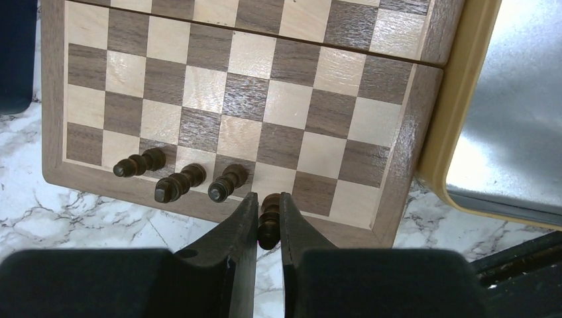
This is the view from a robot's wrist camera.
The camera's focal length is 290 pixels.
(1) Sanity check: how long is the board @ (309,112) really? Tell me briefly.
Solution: Maybe 10.6 inches.
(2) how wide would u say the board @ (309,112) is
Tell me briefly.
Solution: Something like 5.6 inches.
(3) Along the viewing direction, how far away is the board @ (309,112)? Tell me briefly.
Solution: Close to 7.9 inches.
